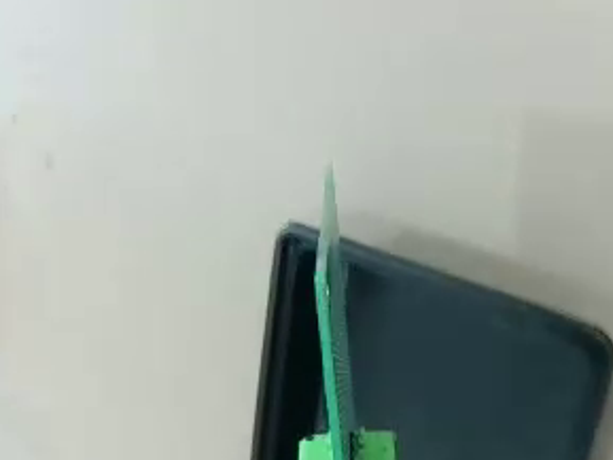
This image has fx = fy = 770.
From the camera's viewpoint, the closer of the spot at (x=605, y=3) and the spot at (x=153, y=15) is the spot at (x=605, y=3).
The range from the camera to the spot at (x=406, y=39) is 29cm.
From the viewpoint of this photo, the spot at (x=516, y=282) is 26cm away.
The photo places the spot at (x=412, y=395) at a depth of 29cm.
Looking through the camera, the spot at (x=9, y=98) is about 50cm away.
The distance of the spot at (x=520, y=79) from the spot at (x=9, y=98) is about 37cm.
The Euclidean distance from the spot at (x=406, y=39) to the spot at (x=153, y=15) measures 16cm.
